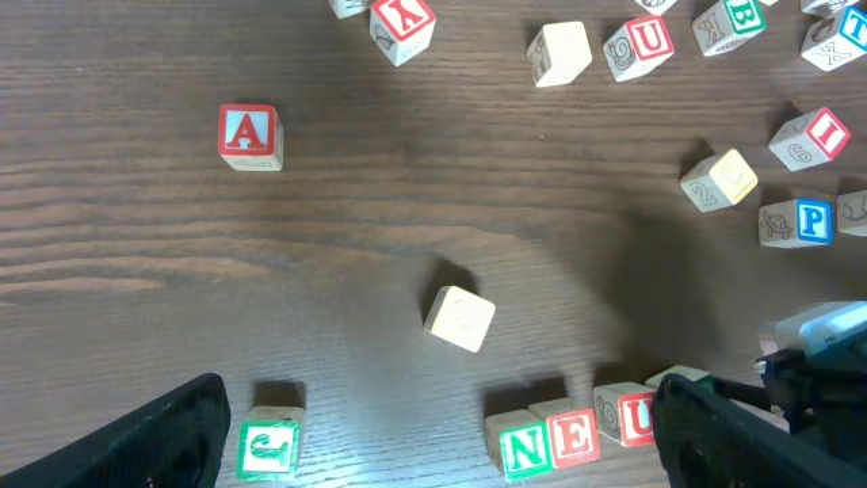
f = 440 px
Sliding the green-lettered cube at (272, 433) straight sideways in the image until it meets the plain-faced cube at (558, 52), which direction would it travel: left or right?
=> Right.
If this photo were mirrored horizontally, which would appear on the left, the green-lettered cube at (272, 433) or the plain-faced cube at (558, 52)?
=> The plain-faced cube.
